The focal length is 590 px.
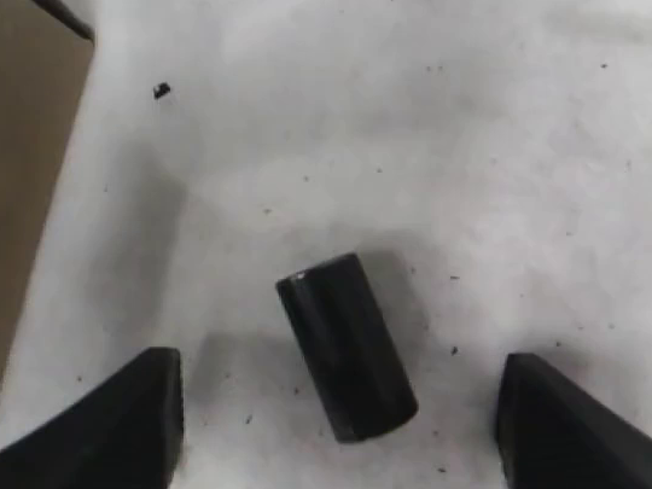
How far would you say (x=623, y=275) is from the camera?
0.399ft

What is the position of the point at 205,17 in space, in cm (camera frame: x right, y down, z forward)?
(-2.6, -4.9, 12.9)

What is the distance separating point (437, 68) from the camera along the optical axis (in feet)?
0.409

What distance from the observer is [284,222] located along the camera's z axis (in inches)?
5.04

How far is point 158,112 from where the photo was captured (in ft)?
0.427

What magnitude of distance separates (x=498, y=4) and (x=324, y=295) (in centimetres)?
7.1

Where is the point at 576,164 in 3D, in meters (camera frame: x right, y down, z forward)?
(0.052, -0.016, 0.122)

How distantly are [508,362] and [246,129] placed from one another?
0.236ft

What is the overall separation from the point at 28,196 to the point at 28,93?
21 mm

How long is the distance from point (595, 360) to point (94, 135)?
0.116 meters

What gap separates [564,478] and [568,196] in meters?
0.057

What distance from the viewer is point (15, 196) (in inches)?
4.56

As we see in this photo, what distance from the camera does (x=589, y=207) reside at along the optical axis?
0.122 metres

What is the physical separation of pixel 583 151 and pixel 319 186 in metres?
0.055

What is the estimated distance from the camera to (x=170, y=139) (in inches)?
5.12

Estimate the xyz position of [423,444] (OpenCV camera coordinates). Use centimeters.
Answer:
(2.0, 4.2, 12.6)

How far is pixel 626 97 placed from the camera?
12.1 centimetres

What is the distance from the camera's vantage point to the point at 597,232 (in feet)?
0.400
